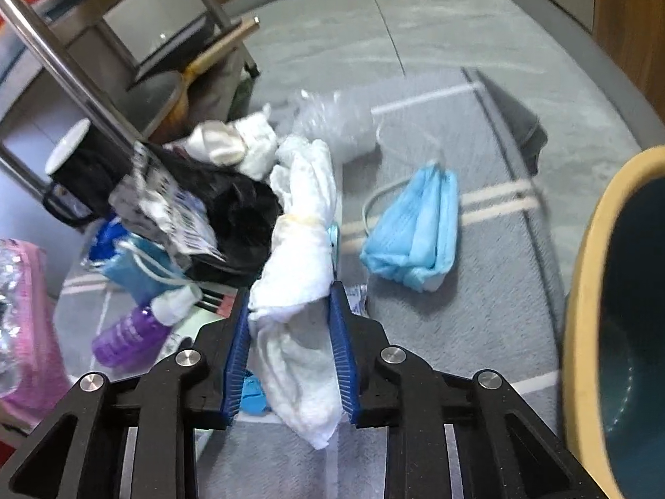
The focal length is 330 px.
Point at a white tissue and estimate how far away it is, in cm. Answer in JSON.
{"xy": [292, 363], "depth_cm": 10.6}
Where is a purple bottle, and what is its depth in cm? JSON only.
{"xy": [140, 332], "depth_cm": 21.4}
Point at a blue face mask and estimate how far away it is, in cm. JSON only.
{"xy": [410, 246], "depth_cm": 17.2}
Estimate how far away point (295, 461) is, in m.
0.152
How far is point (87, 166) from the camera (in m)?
0.305
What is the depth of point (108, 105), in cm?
38.3
